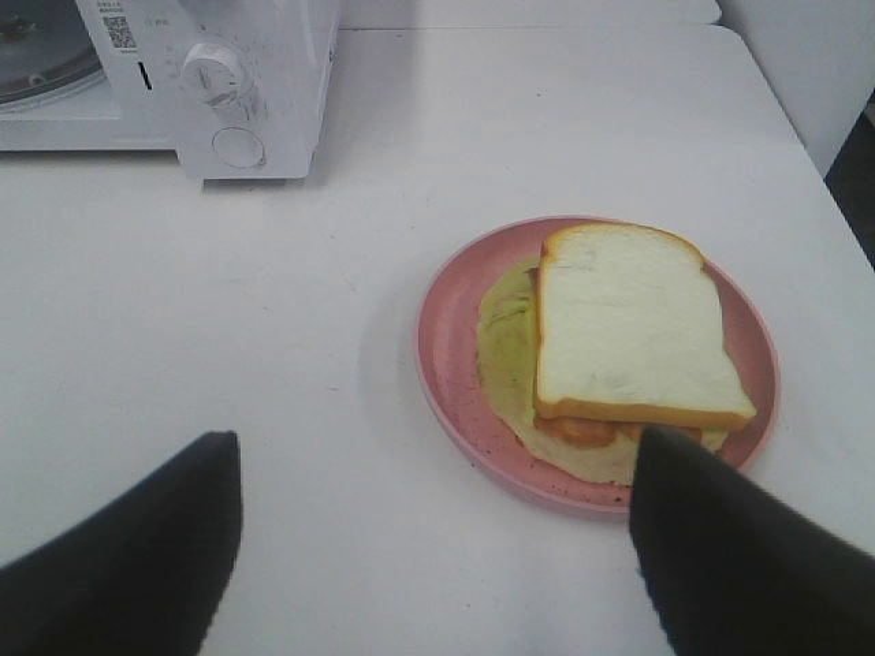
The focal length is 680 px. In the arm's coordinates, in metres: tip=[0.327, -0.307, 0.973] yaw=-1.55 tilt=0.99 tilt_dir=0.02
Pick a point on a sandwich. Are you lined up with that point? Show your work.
Sandwich: at (622, 349)
Going straight down, the gripper lands: below the picture
Error right in the picture ≈ 0.107 m
Error up in the picture ≈ 0.151 m
Picture right, in the arm's axes = (cos(yaw), sin(yaw)) = (cos(-1.55), sin(-1.55)) = (0.021, -1.000)
Picture up, in the arm's axes = (-sin(yaw), cos(yaw)) = (1.000, 0.021)
Move = error right * picture right + error up * picture up = 0.107 * (0.021, -1.000) + 0.151 * (1.000, 0.021) = (0.153, -0.104) m
New position = tip + move = (0.327, -0.307) + (0.153, -0.104) = (0.480, -0.411) m
Length of the move = sqrt(0.153^2 + (-0.104)^2) = 0.185 m
Lined up (within 0.02 m)? 0.185 >= 0.02, so no
